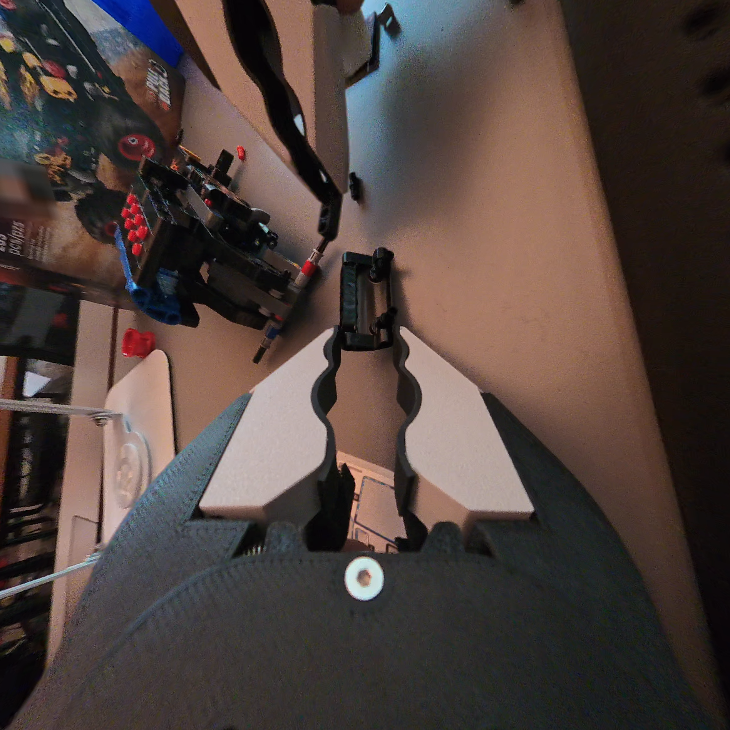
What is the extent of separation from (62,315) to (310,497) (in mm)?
1280

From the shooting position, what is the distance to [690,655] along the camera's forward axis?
9.1 centimetres

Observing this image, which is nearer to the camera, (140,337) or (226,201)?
(226,201)

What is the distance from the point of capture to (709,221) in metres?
0.085

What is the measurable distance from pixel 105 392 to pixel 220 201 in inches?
14.55

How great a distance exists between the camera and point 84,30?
285 mm

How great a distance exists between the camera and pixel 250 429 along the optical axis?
0.082 metres

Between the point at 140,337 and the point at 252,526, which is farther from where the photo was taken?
the point at 140,337

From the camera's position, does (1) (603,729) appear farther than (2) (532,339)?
No

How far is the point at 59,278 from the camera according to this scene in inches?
11.14

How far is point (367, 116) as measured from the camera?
0.189 meters

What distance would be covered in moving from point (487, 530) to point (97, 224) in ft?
1.294

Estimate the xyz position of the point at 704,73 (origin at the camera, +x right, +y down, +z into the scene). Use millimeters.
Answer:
(98, -84, 88)

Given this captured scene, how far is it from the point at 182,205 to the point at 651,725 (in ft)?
0.828

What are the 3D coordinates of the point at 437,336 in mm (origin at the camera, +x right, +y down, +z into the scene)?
(35, -14, 149)

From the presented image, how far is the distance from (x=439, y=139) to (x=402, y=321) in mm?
95

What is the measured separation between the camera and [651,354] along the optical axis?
9.8 cm

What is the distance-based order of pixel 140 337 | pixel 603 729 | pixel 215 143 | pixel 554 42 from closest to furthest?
pixel 603 729
pixel 554 42
pixel 215 143
pixel 140 337

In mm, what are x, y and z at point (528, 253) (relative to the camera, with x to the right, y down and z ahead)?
(69, -46, 129)

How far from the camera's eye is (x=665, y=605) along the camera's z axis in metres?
0.095

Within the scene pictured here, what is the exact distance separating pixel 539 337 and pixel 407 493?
0.089m

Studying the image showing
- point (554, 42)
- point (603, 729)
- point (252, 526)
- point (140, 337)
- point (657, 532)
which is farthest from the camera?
point (140, 337)

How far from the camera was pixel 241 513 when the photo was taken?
63mm
